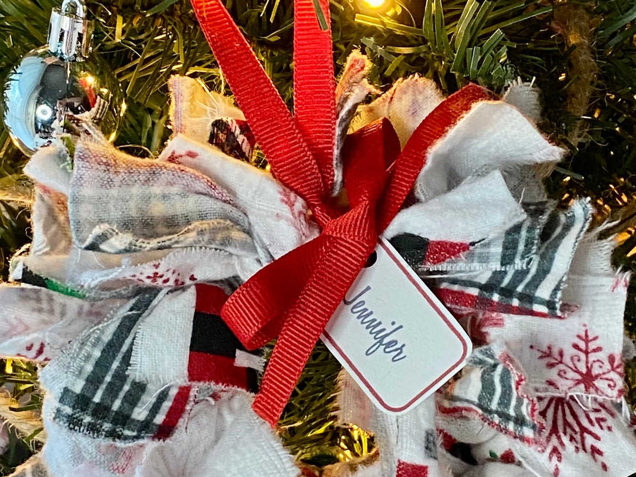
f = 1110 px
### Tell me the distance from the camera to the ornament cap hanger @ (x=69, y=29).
From where the picture was taken, the ornament cap hanger @ (x=69, y=29) is about 11.3 inches away.

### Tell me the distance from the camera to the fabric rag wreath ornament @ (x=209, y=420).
From where the picture was taken, the fabric rag wreath ornament @ (x=209, y=420) is about 10.8 inches away.

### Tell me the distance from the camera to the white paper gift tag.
From where the picture was taken, the white paper gift tag is about 10.5 inches away.

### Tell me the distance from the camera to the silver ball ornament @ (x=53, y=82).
From where the picture was taken, the silver ball ornament @ (x=53, y=82) is about 11.3 inches away.

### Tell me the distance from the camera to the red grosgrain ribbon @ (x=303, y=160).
From where the picture was taken, the red grosgrain ribbon @ (x=303, y=160) is about 10.9 inches away.

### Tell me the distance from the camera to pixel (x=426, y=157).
From where the picture was taken, pixel (x=426, y=157) is about 10.7 inches away.

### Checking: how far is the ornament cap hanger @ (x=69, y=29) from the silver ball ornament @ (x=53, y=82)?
The Euclidean distance from the ornament cap hanger @ (x=69, y=29) to the silver ball ornament @ (x=53, y=82) measures 0.6 inches.

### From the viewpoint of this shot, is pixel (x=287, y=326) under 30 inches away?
Yes

